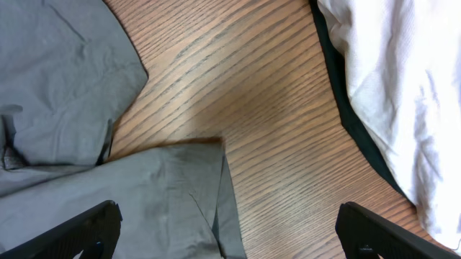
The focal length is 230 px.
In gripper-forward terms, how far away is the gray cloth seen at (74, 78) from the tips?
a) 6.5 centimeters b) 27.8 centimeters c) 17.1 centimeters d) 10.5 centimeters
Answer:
c) 17.1 centimeters
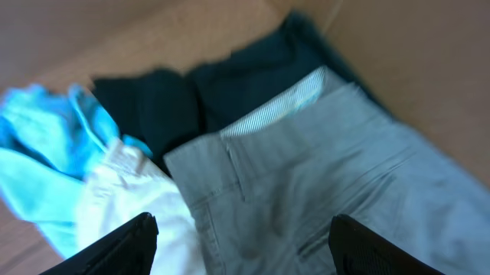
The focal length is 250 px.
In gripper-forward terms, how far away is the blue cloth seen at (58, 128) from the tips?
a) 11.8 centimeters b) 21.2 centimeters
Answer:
a) 11.8 centimeters
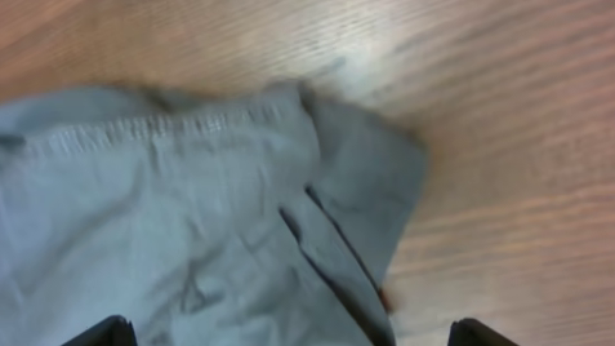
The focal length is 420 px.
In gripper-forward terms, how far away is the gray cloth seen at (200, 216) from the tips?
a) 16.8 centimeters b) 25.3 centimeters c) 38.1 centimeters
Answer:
a) 16.8 centimeters
